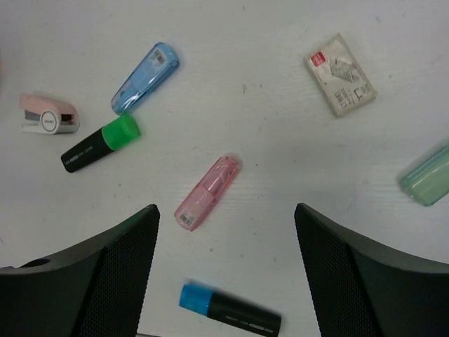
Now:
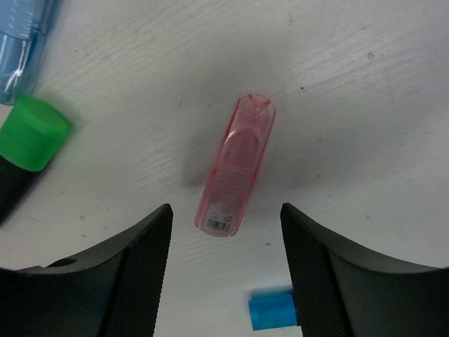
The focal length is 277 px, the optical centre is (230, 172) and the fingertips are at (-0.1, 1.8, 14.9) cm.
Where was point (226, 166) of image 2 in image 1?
[201, 188]
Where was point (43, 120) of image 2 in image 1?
[129, 127]
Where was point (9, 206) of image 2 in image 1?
[90, 162]
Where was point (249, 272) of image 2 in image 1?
[193, 264]
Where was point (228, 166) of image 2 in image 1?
[202, 188]
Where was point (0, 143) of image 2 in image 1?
[105, 130]
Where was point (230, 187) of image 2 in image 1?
[199, 200]
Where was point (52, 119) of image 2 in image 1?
[133, 128]
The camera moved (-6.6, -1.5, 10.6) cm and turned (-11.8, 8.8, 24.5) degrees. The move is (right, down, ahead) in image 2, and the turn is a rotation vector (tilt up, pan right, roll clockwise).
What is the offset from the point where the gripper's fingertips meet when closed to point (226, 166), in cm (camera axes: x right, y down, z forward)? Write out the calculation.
In image 1: (201, 188)
Lens distortion: small
With the camera's turn undone = (201, 188) rotated by (11.8, -8.8, -24.5) degrees = (155, 152)
Parallax in x = 155 - 226 = -71 px
Pixels from centre = 155 - 230 = -75 px
Depth = (focal length * move right - pixels from centre * move ahead) / parallax = (277 * (-6.6) - (-75) * 10.6) / (-71) = (-1828.2 - (-795)) / (-71) = -1033.2 / (-71) = 14.6 cm
Right of the camera = (x - centre x) * depth / focal length = (226 - 230) * 14.6 / 277 = -0.2 cm
Down from the camera = (y - centre y) * depth / focal length = (166 - 172) * 14.6 / 277 = -0.3 cm
From the fingertips = (right, down, depth) - fingertips = (-0.2, -0.3, 14.6) - (-0.1, 1.8, 14.9) = (-0.1, -2.1, -0.3) cm
Between the fingers? maybe
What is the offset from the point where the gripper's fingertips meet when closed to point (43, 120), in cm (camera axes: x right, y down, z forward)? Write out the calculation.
In image 1: (129, 127)
Lens distortion: small
With the camera's turn undone = (129, 127) rotated by (11.8, -8.8, -24.5) degrees = (49, 124)
Parallax in x = 49 - 43 = 6 px, too small to triangulate
Estimated depth ≈ 13.3 cm
Right of the camera ≈ -9.1 cm
Down from the camera ≈ -2.6 cm
From the fingertips = (right, down, depth) - fingertips = (-9.1, -2.6, 13.3) - (-0.1, 1.8, 14.9) = (-9.0, -4.4, -1.6) cm
Between the fingers? no
